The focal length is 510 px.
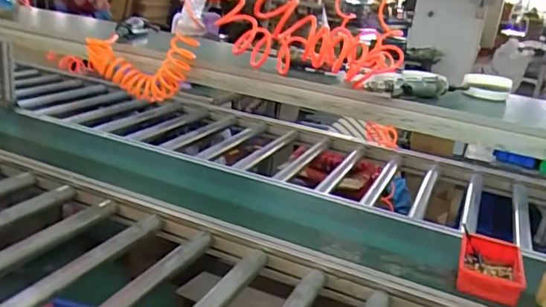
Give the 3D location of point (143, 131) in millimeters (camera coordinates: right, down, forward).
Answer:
(-609, -104, 2411)

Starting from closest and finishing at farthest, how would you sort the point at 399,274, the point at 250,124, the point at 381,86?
the point at 381,86 < the point at 399,274 < the point at 250,124

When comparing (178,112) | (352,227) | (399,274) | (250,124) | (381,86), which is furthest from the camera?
(178,112)

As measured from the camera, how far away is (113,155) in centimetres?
170.0

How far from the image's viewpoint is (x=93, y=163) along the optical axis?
1.674 metres

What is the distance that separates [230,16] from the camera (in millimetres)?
1004

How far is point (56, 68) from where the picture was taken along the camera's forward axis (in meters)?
2.389

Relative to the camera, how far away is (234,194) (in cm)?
148.1

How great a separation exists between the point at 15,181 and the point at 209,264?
87.7 cm

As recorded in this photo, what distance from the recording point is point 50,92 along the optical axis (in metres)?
2.467

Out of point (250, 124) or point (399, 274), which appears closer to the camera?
point (399, 274)

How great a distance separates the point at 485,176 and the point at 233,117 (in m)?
1.013

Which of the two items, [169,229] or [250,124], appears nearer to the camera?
[169,229]

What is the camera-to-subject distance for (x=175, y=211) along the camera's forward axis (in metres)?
1.308

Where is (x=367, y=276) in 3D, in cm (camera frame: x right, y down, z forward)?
(21.4, 27.8, 115.5)

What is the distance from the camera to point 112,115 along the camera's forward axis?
229.1cm

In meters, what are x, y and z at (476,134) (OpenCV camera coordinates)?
(0.396, -0.037, 0.994)

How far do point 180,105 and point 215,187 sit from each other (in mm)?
882

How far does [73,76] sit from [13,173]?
101.3cm

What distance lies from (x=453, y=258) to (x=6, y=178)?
1255 millimetres

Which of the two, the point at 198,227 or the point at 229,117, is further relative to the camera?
the point at 229,117

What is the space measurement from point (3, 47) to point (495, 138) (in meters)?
1.559

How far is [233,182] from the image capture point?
156.2 centimetres
